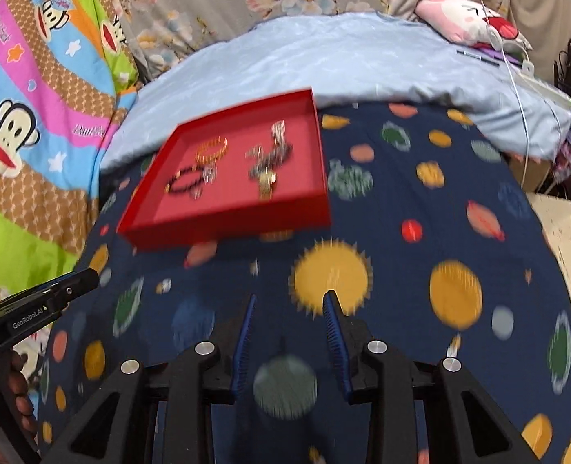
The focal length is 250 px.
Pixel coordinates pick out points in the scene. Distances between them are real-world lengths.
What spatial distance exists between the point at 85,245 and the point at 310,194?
40.6 centimetres

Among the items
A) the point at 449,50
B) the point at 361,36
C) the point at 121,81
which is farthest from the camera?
the point at 121,81

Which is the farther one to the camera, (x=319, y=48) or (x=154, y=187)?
(x=319, y=48)

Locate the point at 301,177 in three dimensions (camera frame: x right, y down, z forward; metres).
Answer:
(0.018, -0.063, 0.290)

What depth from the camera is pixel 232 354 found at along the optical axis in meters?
0.074

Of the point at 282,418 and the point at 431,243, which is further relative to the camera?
the point at 431,243

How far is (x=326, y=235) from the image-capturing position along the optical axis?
0.233 meters

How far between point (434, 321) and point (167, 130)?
0.505m

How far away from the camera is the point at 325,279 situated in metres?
0.207

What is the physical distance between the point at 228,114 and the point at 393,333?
0.385 m

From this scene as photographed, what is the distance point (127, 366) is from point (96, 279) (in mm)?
163

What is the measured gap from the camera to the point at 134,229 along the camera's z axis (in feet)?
0.804

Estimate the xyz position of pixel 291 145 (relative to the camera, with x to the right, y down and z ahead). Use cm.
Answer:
(0.8, -11.0, 30.9)

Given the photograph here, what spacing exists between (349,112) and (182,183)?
277 millimetres

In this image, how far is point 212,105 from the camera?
435 millimetres

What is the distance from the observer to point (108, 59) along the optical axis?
0.629m

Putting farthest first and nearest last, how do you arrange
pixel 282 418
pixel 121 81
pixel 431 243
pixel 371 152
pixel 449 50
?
pixel 121 81 > pixel 449 50 > pixel 371 152 > pixel 431 243 > pixel 282 418

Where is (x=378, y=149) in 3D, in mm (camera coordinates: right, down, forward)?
(117, -104, 291)

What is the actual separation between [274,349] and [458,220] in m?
0.207

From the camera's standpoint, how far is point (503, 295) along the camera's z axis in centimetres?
15.1

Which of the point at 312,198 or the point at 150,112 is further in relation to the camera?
the point at 150,112

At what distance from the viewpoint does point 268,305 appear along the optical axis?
206 millimetres

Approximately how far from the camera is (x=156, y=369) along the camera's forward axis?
67 millimetres
